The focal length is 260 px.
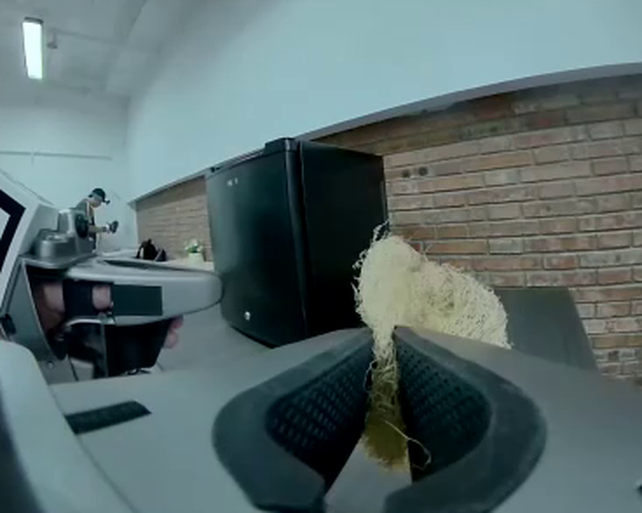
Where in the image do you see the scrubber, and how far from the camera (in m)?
(426, 299), 0.112 m

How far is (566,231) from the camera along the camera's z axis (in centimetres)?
59.9

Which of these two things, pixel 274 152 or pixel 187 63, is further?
pixel 187 63

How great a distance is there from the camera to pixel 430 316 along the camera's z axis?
0.368 ft

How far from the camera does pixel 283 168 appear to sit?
52.5 cm

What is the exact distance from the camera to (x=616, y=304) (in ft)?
1.72

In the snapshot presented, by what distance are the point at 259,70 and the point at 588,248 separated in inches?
66.23

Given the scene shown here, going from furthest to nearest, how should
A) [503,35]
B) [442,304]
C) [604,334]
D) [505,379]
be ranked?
[604,334] > [503,35] > [442,304] > [505,379]

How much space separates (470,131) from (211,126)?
5.145 ft

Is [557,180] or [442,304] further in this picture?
[557,180]

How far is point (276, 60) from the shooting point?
3.661ft

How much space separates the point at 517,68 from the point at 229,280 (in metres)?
1.03

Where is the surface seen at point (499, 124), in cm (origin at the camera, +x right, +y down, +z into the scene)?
(58.3, -42.5, 66.1)

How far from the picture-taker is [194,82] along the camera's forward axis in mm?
1738

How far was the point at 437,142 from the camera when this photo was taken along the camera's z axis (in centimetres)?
82.3

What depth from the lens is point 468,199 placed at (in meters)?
0.80

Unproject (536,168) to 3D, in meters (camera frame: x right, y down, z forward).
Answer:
(0.676, -0.257, 0.618)

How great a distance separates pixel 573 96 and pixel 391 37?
0.68 m
